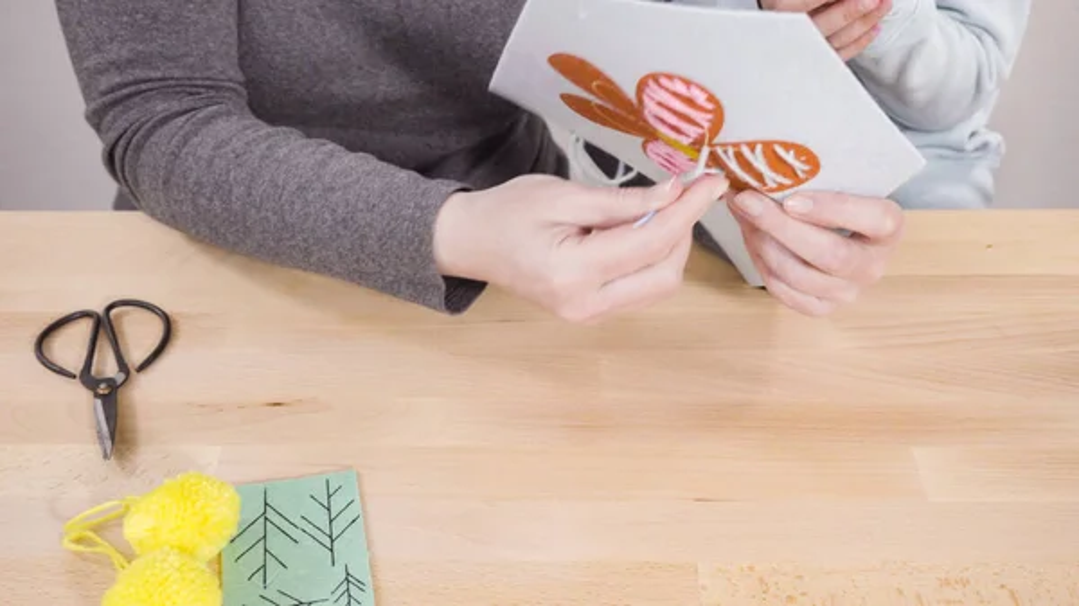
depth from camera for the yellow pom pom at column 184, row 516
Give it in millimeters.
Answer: 833 mm
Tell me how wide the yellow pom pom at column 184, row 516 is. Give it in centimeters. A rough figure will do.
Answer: 6 cm
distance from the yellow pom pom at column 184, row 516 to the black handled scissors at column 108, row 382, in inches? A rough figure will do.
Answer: 6 in
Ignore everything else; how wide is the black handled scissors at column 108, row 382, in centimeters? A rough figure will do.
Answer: 10 cm
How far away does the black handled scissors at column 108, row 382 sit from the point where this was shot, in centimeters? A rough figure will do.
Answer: 95 cm
